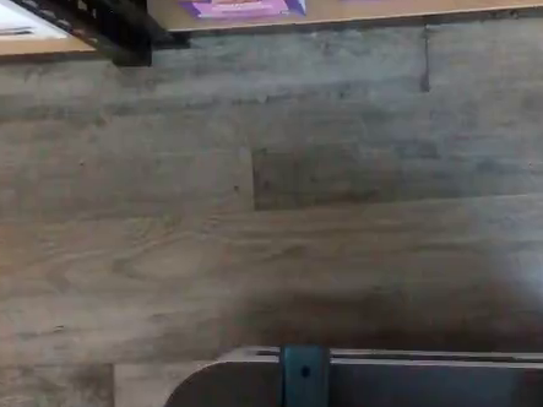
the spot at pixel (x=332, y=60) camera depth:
0.980 meters
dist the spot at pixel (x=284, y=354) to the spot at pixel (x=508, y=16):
0.569 meters
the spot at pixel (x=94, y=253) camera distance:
1.030 meters
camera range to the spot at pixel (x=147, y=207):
1.019 meters
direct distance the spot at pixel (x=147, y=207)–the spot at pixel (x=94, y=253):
0.095 meters
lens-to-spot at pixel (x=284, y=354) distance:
0.618 meters
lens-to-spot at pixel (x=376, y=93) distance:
0.965 meters
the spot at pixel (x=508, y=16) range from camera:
0.938 meters
